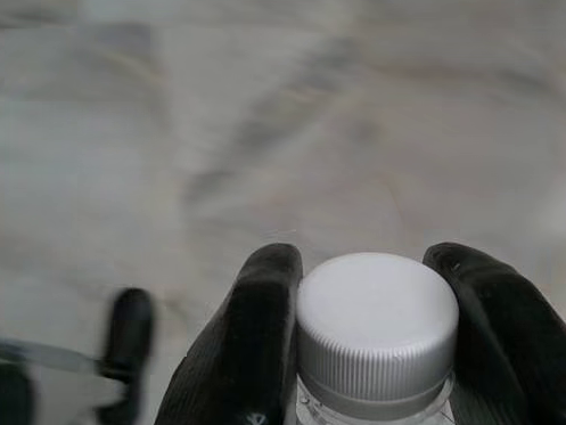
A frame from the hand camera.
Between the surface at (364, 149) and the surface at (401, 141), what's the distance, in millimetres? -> about 70 millimetres
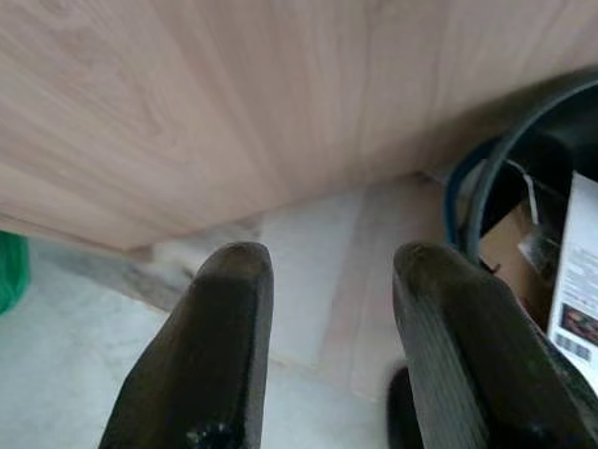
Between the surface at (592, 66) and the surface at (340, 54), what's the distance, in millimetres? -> about 249 millimetres
